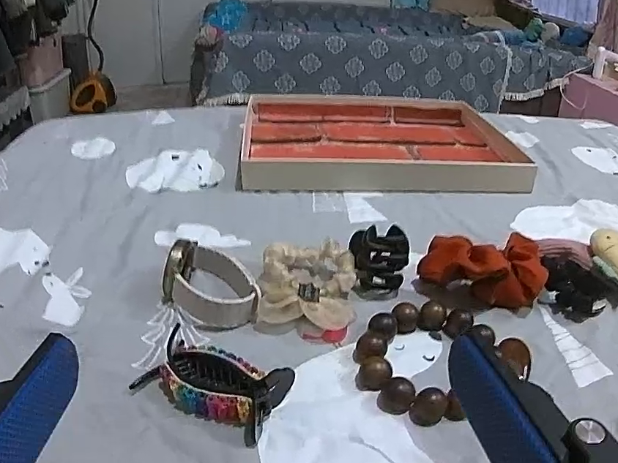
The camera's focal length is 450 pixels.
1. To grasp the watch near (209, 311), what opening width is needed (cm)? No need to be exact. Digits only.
7
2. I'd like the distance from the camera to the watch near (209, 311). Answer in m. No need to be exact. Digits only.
0.28
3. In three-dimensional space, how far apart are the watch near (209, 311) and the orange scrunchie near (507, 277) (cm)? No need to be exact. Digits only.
21
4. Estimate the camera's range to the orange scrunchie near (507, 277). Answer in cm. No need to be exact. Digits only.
28
